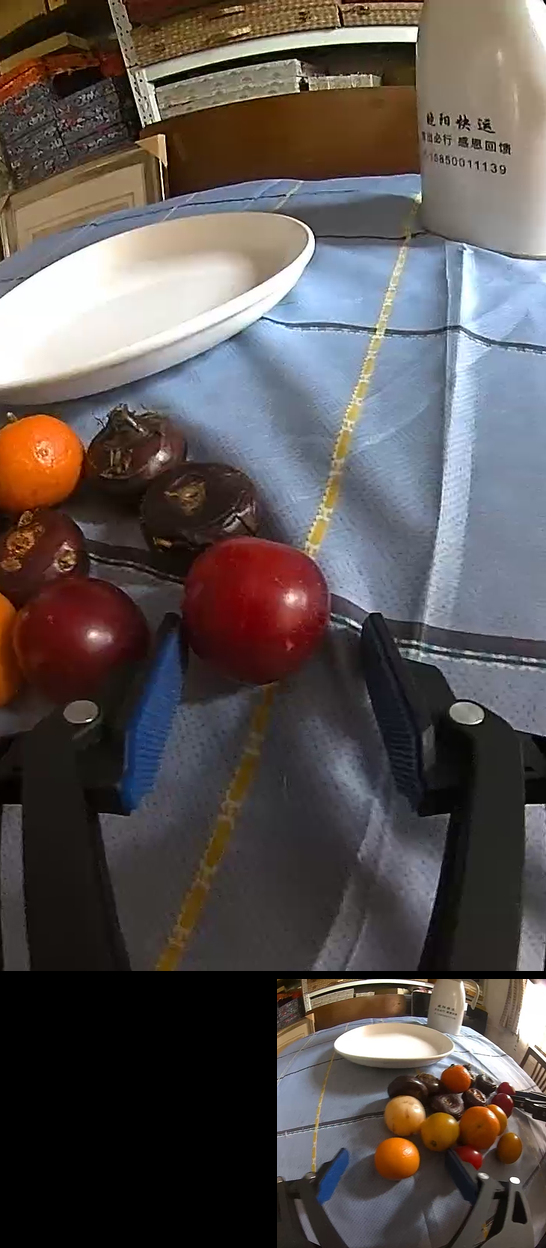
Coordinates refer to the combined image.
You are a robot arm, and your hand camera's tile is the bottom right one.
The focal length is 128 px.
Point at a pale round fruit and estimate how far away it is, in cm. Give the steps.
Location: (404, 1114)
Edges: (384, 1122), (424, 1108)
Apparent size = sqrt((424 - 384)^2 + (1122 - 1108)^2) = 42 px
True size: about 4.1 cm
Depth = focal length * true size / apparent size = 128 * 4.1 / 42 = 12.5 cm
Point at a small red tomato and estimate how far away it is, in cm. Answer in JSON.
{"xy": [469, 1157], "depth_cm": 9.3}
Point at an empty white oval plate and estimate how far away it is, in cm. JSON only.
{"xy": [394, 1044], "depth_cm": 25.8}
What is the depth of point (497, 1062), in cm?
27.8
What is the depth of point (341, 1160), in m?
0.091
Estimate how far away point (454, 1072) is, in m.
0.146
